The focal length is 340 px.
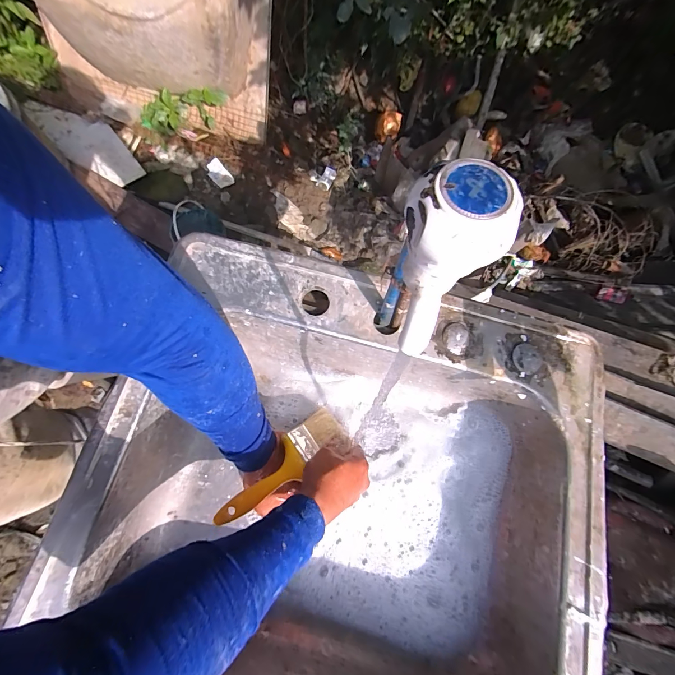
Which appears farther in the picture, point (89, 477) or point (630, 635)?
point (630, 635)

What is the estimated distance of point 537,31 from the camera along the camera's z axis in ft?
6.018

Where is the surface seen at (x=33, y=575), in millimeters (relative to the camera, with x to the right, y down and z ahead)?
(-319, 250, 354)

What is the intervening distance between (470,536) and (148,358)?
0.504 m

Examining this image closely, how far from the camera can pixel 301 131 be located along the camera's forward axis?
5.695 ft

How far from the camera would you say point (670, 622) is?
3.579 feet

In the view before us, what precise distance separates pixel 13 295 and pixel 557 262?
6.894 feet

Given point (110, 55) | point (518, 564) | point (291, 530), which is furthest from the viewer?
point (110, 55)

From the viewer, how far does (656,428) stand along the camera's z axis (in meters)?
1.178

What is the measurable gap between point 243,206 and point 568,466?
1.353 m

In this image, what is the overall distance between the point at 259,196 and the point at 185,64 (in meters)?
0.484

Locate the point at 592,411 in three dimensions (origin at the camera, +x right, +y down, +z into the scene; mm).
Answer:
(342, 99, 453)

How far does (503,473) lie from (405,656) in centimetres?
28.5

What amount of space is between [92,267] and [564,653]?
58.6 centimetres

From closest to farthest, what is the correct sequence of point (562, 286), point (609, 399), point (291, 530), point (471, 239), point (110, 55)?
point (471, 239) → point (291, 530) → point (110, 55) → point (609, 399) → point (562, 286)

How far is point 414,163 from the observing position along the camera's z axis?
1978 mm

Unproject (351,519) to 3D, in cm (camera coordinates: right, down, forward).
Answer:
(2.1, 27.4, 50.9)

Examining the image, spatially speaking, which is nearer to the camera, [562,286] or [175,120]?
[175,120]

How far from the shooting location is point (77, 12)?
89.8 cm

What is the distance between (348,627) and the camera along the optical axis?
0.467 meters

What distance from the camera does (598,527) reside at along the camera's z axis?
40.6cm

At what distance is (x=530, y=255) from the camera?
5.981 feet

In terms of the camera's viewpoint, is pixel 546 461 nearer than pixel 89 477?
No
